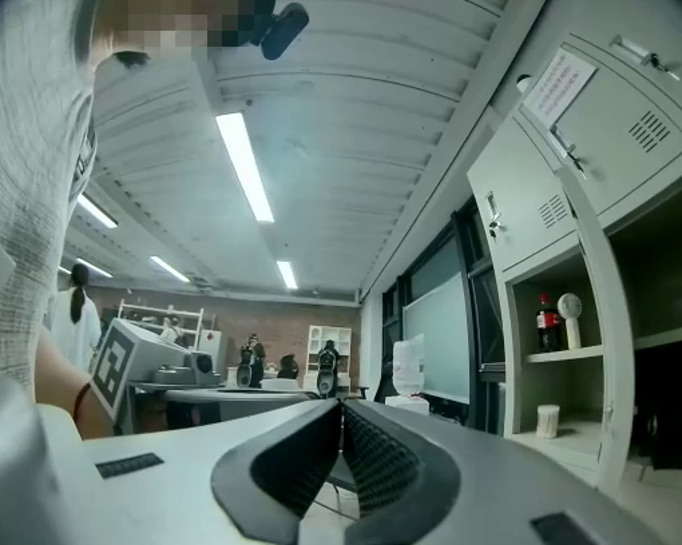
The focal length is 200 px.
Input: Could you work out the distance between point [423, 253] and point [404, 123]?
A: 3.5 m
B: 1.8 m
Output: B
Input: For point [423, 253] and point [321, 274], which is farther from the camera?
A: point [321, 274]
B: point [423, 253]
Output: A
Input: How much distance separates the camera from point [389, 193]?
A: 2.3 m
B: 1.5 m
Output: A
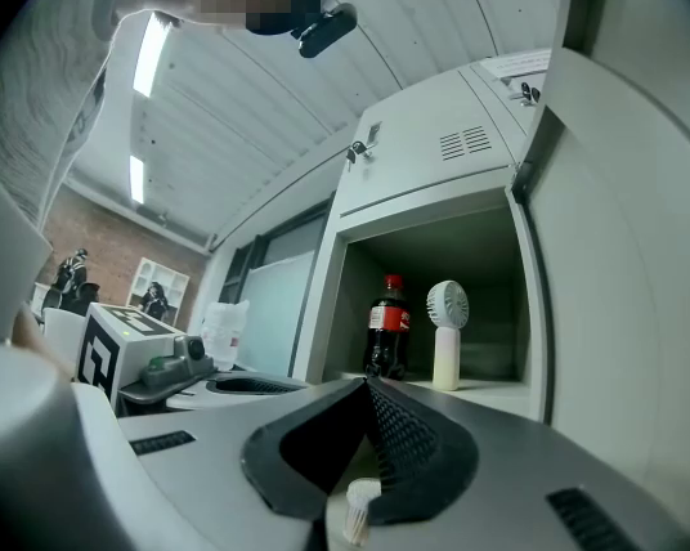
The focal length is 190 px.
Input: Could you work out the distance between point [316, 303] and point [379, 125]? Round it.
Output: 0.4 m
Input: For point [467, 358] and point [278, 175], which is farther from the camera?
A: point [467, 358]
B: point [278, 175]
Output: B
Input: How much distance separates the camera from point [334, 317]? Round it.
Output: 0.3 m
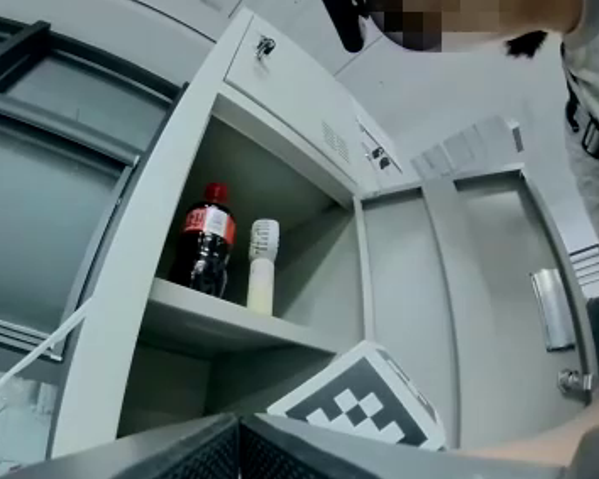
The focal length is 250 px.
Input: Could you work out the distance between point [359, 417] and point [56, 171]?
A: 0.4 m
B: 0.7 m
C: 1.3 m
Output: C
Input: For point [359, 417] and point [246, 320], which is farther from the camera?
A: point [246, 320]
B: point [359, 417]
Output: A
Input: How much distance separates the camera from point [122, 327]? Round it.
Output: 0.1 m
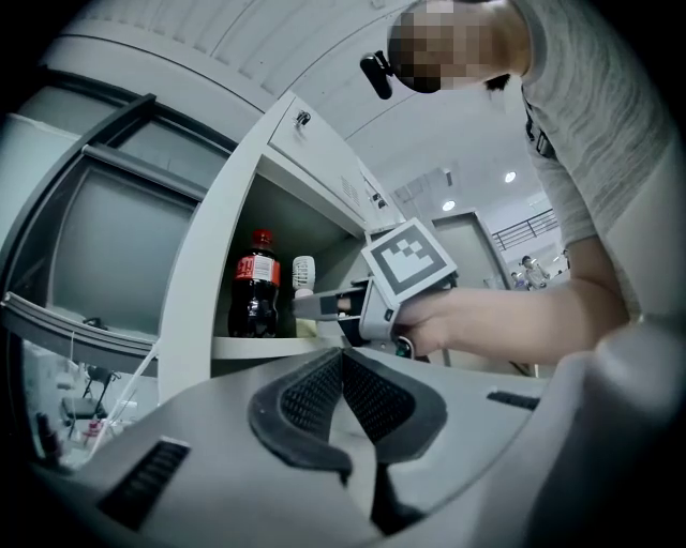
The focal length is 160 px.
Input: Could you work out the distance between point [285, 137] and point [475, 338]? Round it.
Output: 0.4 m
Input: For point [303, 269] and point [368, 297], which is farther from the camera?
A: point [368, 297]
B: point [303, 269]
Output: B
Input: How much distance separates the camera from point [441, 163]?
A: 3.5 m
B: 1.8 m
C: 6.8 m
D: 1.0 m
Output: B
